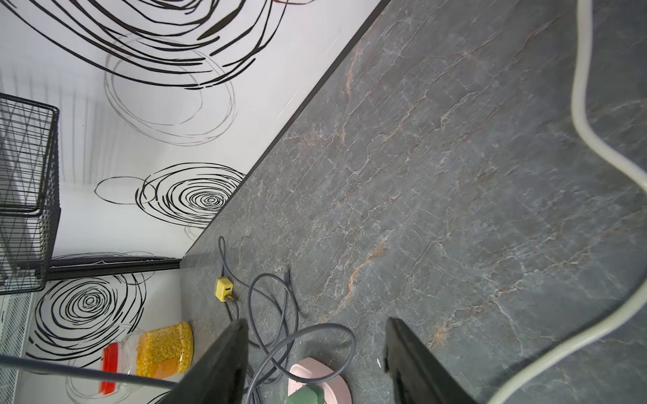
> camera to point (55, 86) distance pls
That's 0.323 m.
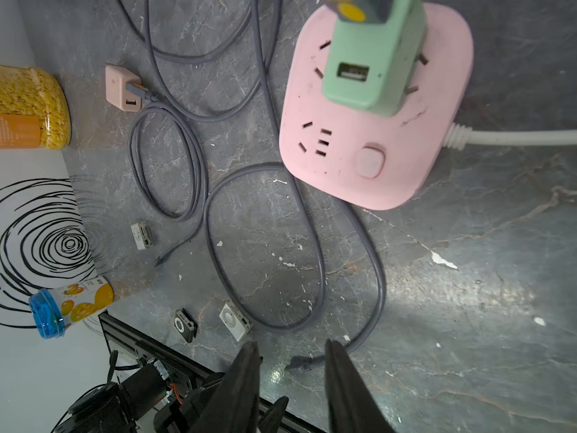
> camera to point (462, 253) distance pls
That's 0.149 m.
